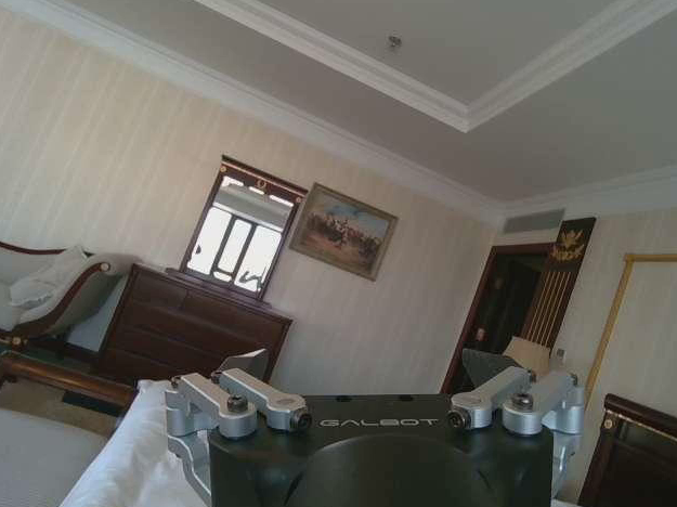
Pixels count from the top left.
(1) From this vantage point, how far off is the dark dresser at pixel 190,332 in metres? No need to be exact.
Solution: 3.0 m.
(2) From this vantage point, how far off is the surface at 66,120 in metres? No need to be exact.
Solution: 3.3 m.
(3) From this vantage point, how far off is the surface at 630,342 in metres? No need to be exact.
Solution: 2.2 m.
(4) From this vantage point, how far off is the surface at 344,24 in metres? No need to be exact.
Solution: 2.4 m.
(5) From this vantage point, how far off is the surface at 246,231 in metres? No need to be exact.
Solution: 3.5 m.
